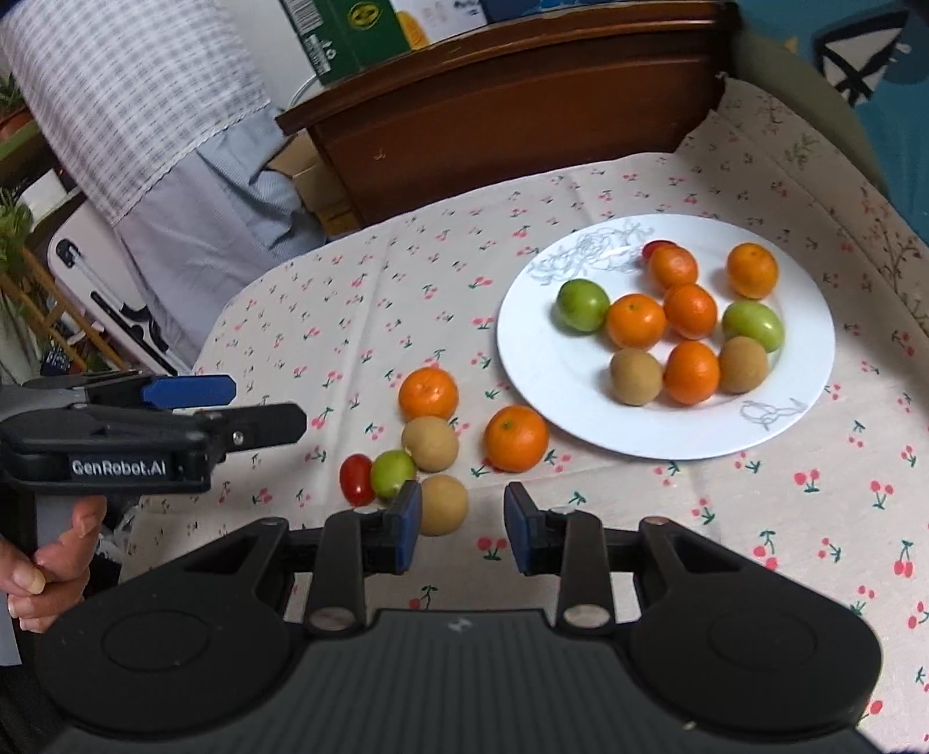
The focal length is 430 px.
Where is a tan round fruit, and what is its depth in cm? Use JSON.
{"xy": [427, 438], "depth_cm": 21.3}
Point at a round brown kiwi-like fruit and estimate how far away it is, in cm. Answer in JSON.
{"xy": [637, 373], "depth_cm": 18.7}
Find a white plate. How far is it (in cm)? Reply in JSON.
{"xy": [559, 370], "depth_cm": 22.6}
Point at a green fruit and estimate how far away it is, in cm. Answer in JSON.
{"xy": [753, 320], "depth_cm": 17.8}
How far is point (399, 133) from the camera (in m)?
0.399
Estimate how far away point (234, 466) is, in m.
0.284
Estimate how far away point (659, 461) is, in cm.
17.9
